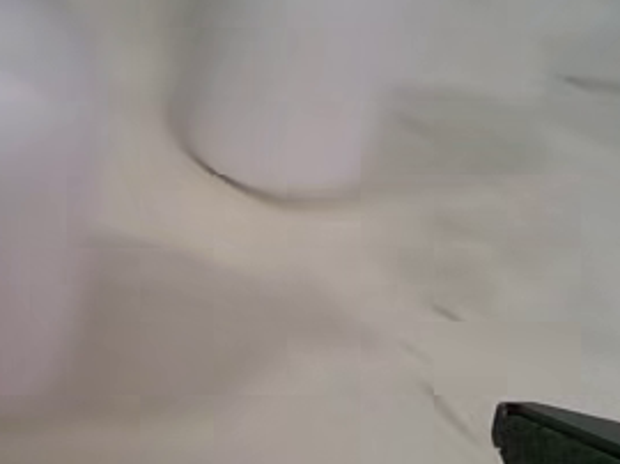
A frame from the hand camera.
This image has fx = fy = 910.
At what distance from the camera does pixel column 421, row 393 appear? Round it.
It's roughly 31 centimeters from the lens.

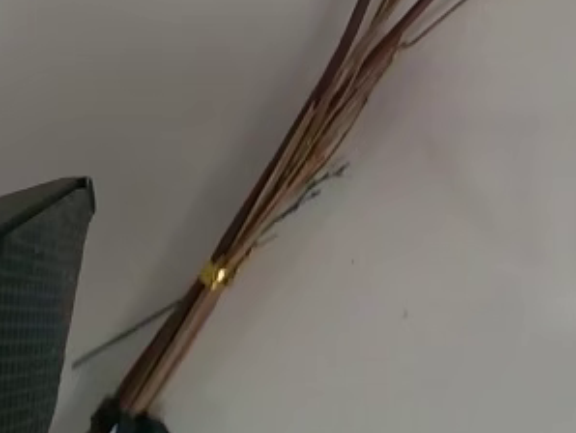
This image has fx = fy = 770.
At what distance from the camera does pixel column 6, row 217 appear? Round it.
It's roughly 8 centimeters from the lens.

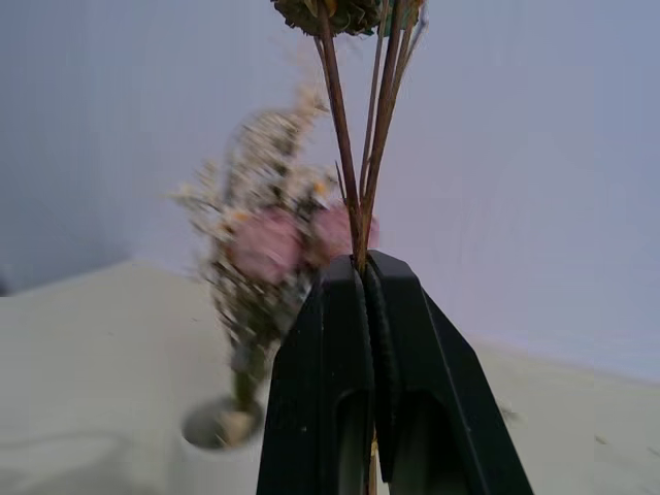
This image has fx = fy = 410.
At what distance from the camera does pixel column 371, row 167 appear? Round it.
It's roughly 9 centimeters from the lens.

